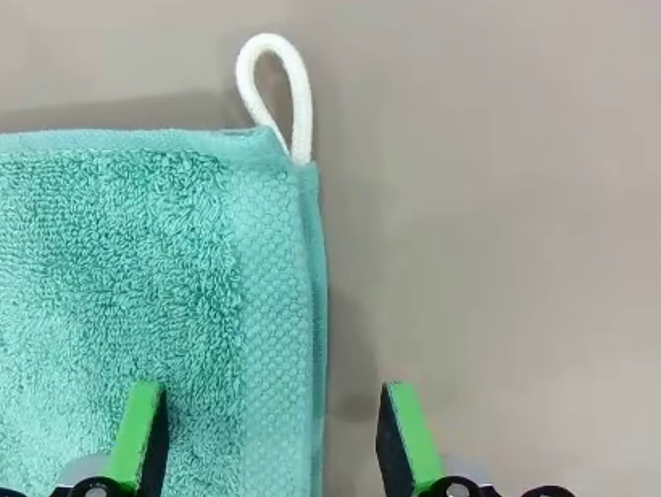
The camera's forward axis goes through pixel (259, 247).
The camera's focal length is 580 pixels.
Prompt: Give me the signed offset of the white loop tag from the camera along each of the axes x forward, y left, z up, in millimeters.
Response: (143, -1, 52)

